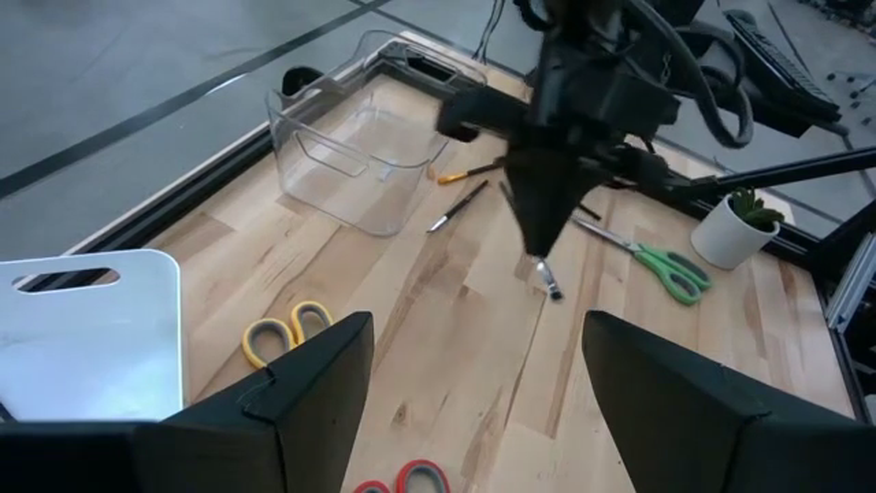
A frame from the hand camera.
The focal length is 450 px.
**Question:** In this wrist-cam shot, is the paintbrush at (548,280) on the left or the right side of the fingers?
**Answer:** Right

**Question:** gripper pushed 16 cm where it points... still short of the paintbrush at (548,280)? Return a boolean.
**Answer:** True

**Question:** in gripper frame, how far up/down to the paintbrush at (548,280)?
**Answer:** 14.4 cm down

